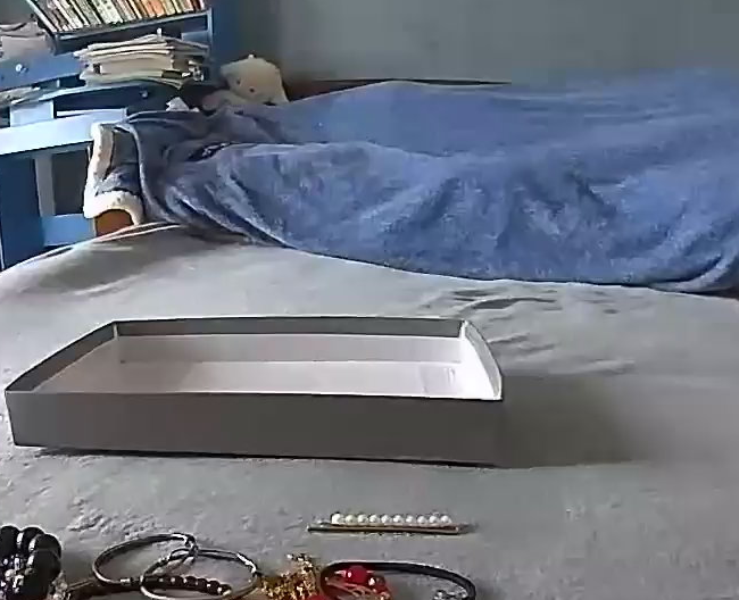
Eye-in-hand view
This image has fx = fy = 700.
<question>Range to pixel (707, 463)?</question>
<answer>387 millimeters</answer>
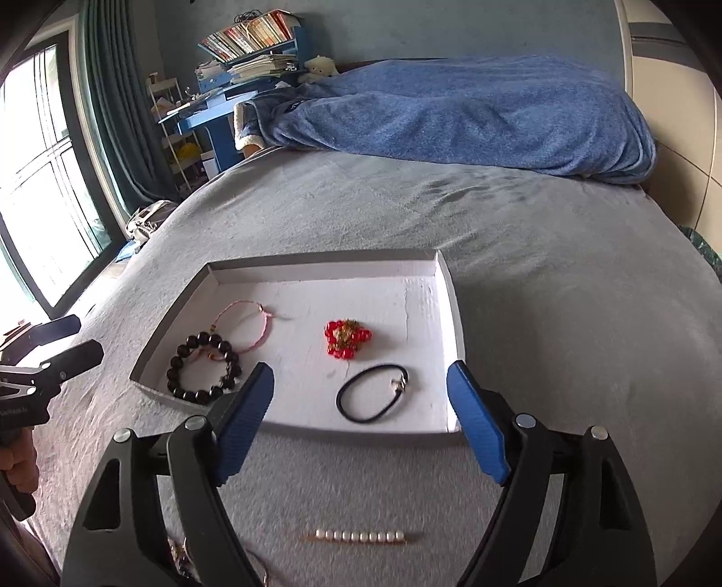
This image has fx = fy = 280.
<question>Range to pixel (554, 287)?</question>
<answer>266 millimeters</answer>
